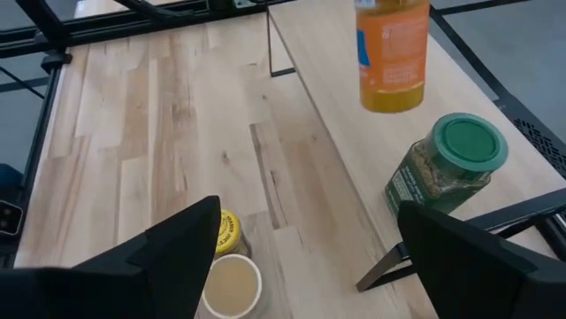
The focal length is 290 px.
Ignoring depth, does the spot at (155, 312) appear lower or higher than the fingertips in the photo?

The spot at (155, 312) is lower in the photo.

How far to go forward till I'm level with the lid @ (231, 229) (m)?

Approximately 0.16 metres.

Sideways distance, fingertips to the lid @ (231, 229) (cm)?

It comes to 7 centimetres left.

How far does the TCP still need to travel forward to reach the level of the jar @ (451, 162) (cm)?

It's 7 centimetres.

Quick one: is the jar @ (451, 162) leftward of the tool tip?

no

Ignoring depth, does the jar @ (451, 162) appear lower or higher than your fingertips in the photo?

In the photo, the jar @ (451, 162) appears higher than the fingertips.

